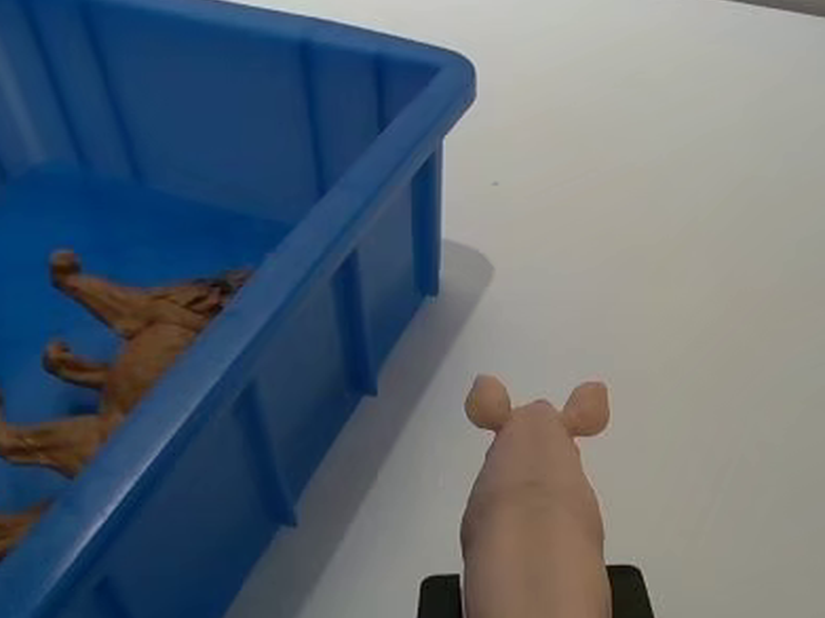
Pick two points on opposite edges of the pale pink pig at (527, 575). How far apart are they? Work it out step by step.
True size ≈ 2.6 cm
Edge pixels: (463, 575), (606, 575)
Size in pixels = 606 - 463 = 143 px
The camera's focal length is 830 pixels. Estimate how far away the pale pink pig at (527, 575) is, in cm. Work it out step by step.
Distance from the camera = focal length * true size / size in pixels = 830 * 2.6 / 143 = 15.1 cm
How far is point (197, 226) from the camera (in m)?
0.282
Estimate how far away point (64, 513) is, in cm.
12.4
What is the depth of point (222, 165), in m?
0.276
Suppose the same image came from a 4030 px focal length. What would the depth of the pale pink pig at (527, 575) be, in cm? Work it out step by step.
Distance from the camera = focal length * true size / size in pixels = 4030 * 2.6 / 143 = 73.3 cm
